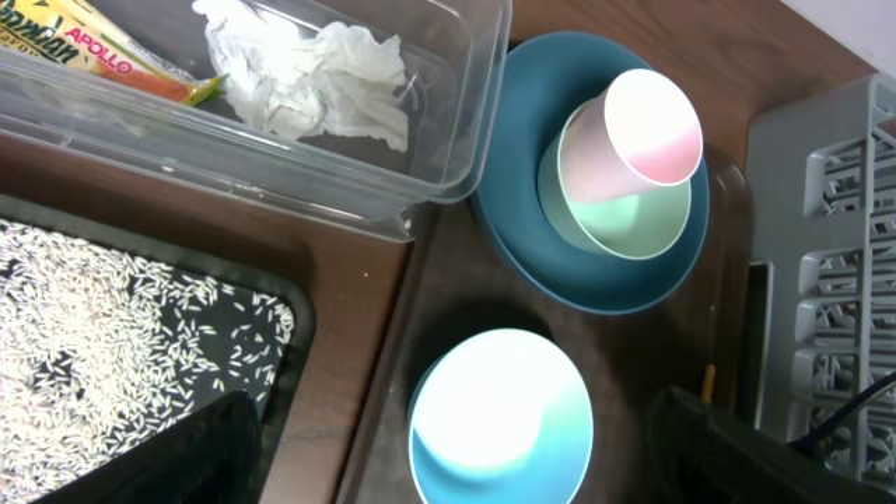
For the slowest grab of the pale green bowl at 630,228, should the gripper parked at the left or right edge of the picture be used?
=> left
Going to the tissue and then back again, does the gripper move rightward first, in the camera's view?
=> no
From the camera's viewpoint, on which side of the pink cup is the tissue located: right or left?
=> left
